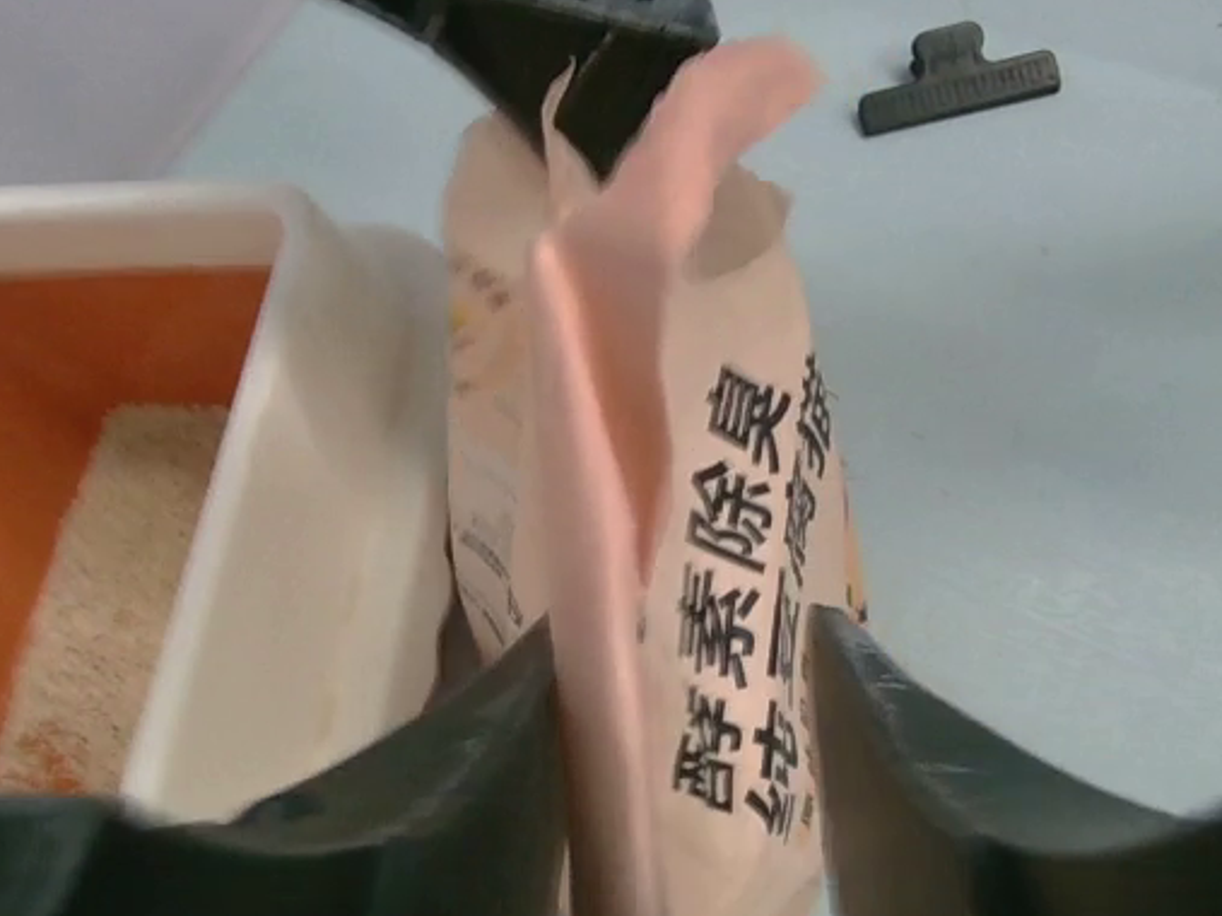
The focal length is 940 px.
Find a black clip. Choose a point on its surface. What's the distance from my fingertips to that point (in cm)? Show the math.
Where the fingertips would meet: at (690, 609), depth ≈ 14.9 cm
Black clip: at (953, 85), depth ≈ 48.0 cm
Ahead = object depth - fingertip depth = 48.0 - 14.9 = 33.1 cm
Right of the fingertips ≈ 13.0 cm
Down from the fingertips ≈ -22.8 cm
Distance = √(ahead² + right² + down²) = √(33.1² + 13.0² + (-22.8)²) = 42.2 cm
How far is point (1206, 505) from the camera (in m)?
0.392
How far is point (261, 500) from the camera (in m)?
0.285
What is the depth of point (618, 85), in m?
0.232
